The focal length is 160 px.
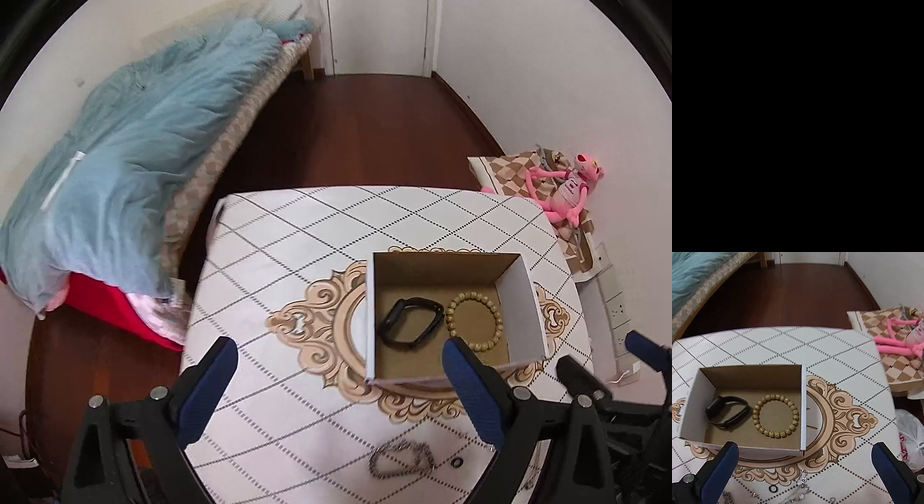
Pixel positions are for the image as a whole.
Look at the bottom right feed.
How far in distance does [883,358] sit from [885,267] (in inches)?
33.30

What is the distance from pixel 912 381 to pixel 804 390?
56.4cm

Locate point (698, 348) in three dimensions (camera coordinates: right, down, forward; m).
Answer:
(-0.257, -0.083, 0.367)

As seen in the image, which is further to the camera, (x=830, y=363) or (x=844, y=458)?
(x=830, y=363)

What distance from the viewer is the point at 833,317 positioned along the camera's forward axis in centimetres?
113.7

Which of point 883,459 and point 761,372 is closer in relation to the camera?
point 883,459

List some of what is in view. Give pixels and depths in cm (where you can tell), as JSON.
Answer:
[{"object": "patterned table", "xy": [779, 344], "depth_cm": 35.6}, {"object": "white plastic bag", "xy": [913, 439], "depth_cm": 47.5}, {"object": "wooden bead bracelet", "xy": [776, 416]}, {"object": "open cardboard box", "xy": [801, 402]}, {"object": "black wristband", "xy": [727, 413], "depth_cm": 26.9}, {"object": "pink plush toy", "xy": [913, 333], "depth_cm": 58.2}]

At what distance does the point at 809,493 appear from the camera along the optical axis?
19.7 cm

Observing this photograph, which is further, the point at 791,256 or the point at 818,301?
the point at 791,256

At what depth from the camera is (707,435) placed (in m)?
0.246

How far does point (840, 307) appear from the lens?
121.2 centimetres

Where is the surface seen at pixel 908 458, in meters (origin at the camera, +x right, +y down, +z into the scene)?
(0.395, 0.276, 0.437)

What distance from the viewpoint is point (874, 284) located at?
1.141 meters

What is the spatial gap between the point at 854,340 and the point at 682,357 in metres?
0.433

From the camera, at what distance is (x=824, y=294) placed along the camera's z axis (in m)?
1.331

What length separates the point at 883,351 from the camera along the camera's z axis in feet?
2.077

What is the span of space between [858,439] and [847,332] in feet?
0.821

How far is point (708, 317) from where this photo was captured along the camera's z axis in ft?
3.945
